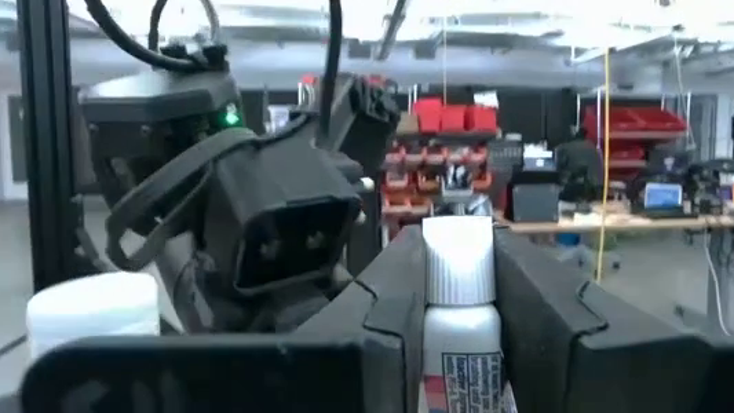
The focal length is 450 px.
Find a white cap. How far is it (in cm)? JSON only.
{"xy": [457, 236], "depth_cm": 9.6}
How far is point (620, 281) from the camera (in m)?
3.531
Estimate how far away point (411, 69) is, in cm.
490.4
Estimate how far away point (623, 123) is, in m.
4.769
